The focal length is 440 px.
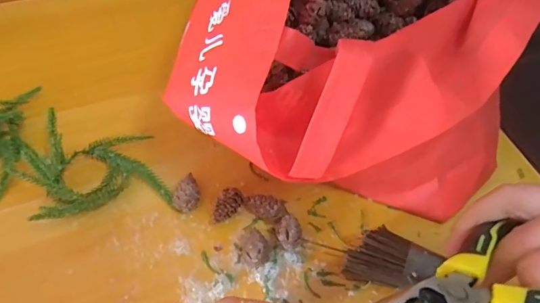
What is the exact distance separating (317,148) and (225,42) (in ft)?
0.33

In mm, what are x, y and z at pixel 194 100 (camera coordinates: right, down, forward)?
(-55, -37, 320)

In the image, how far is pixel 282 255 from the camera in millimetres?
381

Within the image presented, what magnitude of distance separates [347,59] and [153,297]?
9.41 inches

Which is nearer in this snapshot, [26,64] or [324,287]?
[324,287]

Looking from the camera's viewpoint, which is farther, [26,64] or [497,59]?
[26,64]

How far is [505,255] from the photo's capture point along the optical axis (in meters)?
0.21

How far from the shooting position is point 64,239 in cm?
37.7

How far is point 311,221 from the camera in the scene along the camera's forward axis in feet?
1.32

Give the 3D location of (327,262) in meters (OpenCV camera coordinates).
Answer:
(0.049, 0.096, 0.382)

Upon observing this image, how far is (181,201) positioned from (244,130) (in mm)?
129

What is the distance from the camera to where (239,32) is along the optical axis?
1.018 feet

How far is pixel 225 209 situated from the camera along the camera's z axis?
387 mm

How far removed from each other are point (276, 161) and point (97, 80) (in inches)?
12.52

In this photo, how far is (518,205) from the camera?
22.8 centimetres

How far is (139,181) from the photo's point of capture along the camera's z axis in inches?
16.09

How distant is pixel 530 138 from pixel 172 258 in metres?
0.85

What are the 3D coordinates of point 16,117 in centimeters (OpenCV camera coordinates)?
(-24.2, -3.3, 42.3)

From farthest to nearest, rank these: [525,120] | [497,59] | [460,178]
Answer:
[525,120] > [460,178] > [497,59]

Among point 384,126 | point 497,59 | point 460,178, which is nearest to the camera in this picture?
point 384,126

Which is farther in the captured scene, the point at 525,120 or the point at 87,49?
the point at 525,120

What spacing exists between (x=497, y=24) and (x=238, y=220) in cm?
27.1

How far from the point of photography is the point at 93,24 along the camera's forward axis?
0.55 m
